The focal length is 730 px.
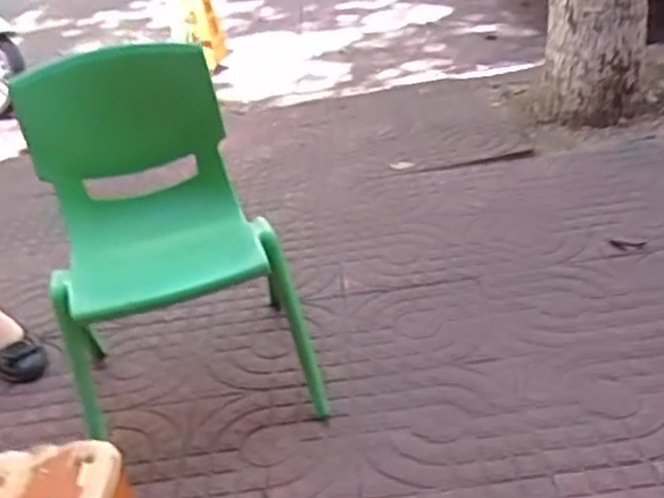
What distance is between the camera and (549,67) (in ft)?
5.814

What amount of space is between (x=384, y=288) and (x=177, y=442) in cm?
46.6

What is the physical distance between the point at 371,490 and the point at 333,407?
6.63 inches

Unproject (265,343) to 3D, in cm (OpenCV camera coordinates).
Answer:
(-10.9, 15.7, 120.9)

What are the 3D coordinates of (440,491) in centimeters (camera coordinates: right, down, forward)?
(13.5, 30.1, 89.1)

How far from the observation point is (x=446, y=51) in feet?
9.264

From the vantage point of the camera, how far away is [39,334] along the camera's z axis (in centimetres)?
131.1

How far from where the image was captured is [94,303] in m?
0.910

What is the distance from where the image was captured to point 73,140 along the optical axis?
1042 millimetres

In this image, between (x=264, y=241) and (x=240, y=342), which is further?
(x=240, y=342)

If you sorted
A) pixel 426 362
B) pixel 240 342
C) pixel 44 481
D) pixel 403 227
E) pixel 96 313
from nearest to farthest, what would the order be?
pixel 44 481 < pixel 96 313 < pixel 426 362 < pixel 240 342 < pixel 403 227

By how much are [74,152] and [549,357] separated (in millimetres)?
749

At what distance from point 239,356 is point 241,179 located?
2.366 feet

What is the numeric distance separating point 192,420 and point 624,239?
82.3 cm

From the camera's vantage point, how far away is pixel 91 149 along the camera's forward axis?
1.061 m

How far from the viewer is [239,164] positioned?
189.6 centimetres

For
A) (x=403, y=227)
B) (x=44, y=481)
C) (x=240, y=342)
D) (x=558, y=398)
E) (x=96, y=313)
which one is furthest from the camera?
(x=403, y=227)

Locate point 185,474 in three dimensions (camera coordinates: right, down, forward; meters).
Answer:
(-0.196, 0.303, 0.983)

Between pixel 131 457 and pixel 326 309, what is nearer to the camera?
pixel 131 457

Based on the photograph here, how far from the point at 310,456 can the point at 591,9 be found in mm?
1258

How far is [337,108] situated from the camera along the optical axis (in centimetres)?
214.6

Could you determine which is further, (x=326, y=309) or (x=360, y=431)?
(x=326, y=309)

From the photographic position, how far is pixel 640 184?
1.485 m
